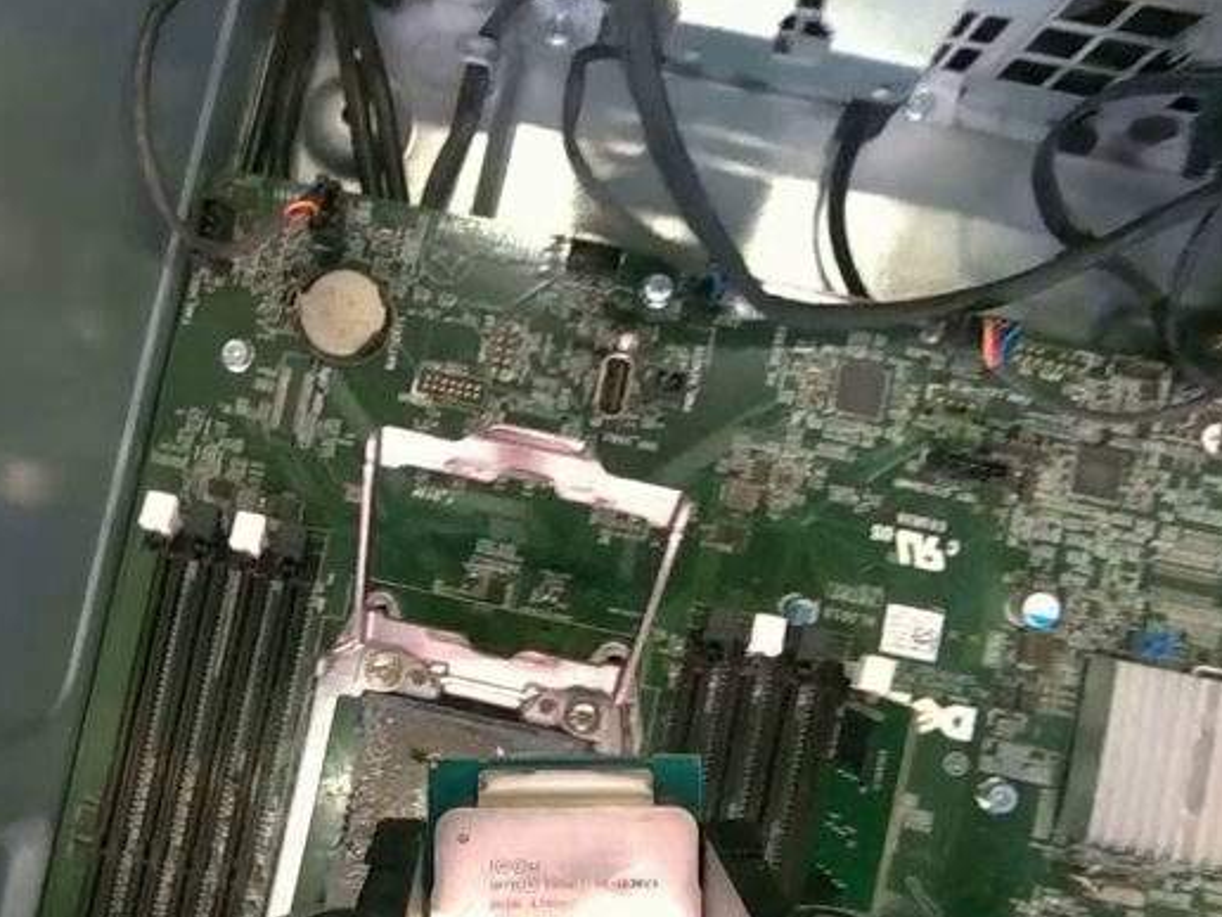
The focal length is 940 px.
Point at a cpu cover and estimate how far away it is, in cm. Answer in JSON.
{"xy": [519, 451], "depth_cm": 22.0}
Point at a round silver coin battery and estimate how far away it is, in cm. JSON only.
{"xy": [342, 311], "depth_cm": 21.8}
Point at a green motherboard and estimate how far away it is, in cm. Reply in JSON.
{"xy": [825, 460], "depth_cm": 22.0}
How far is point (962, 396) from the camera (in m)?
0.220
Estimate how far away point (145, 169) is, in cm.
19.1
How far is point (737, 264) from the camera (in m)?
0.193
